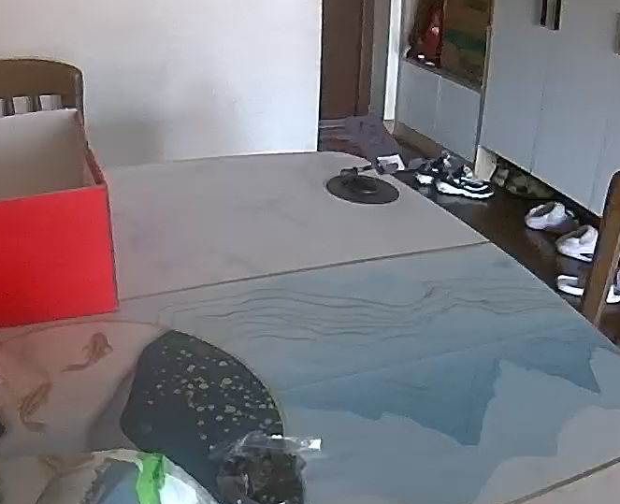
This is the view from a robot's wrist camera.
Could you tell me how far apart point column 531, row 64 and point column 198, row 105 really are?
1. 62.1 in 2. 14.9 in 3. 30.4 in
1. 62.1 in
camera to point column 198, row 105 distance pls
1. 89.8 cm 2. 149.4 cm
2. 149.4 cm
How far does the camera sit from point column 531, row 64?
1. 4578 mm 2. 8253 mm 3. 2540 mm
3. 2540 mm
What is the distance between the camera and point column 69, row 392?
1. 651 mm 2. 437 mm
2. 437 mm
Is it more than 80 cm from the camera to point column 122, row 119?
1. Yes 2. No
1. Yes
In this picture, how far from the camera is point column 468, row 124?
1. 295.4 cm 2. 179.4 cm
1. 295.4 cm
